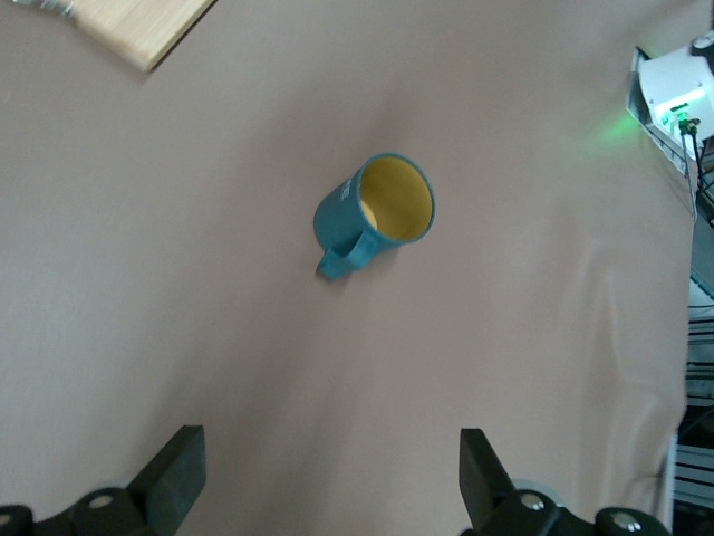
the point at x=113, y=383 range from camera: 325 mm.
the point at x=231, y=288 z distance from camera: 384 mm.
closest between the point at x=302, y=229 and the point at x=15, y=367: The point at x=15, y=367.
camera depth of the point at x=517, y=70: 665 mm.
